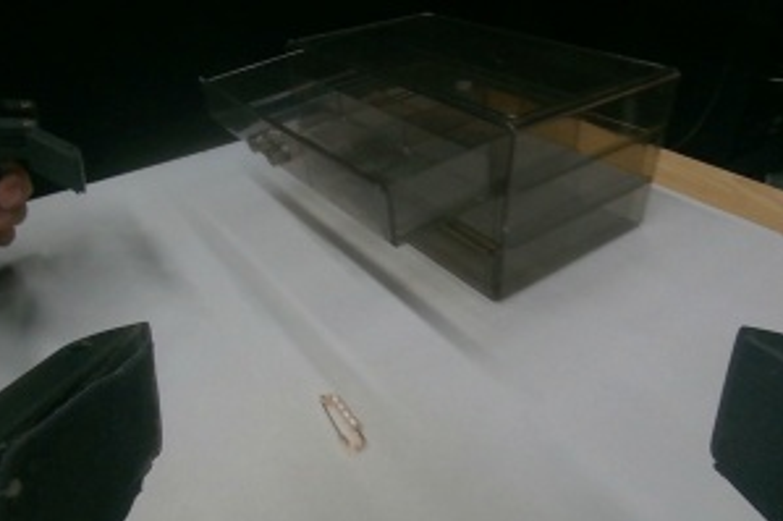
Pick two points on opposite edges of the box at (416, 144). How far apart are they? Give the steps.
Actual size ≈ 30.1 cm
Edges: (206, 97), (646, 197)
Size in the image = √((646 − 206)² + (197 − 97)²) = 451 px
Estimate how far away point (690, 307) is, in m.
0.321
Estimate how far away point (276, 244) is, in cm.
40.1
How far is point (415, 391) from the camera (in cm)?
28.7
